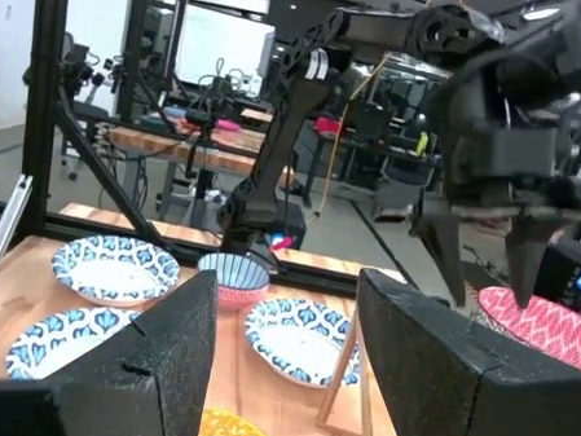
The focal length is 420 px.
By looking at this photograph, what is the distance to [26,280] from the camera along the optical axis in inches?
23.78

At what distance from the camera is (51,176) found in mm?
723

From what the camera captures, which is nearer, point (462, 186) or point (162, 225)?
point (462, 186)

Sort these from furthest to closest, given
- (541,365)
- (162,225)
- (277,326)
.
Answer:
(162,225) > (277,326) > (541,365)

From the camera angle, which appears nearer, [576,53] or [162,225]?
[576,53]

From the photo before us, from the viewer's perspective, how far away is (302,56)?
58.5 cm

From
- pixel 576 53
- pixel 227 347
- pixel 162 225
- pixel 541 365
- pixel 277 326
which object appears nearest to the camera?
pixel 541 365

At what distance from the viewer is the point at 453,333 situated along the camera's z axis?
0.246 feet

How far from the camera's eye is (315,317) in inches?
27.36

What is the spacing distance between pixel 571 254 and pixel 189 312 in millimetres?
4072

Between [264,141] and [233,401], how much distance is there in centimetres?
39.6

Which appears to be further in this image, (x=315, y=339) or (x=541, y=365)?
(x=315, y=339)

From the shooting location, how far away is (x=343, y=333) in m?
0.683

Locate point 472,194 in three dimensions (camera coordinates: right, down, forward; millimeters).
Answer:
(146, -19, 351)

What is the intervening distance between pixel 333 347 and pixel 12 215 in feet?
1.843

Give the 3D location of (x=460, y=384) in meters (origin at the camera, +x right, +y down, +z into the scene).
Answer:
(0.026, 0.026, 0.068)

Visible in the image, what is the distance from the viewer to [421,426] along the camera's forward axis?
0.079 metres

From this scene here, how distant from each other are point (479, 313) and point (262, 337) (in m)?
0.335

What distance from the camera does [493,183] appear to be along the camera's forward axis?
1.113ft

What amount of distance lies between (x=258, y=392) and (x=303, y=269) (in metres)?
0.380

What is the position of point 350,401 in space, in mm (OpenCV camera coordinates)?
(75, 233, 538)

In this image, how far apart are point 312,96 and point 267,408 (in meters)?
0.430

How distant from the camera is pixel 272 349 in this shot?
58.2 centimetres
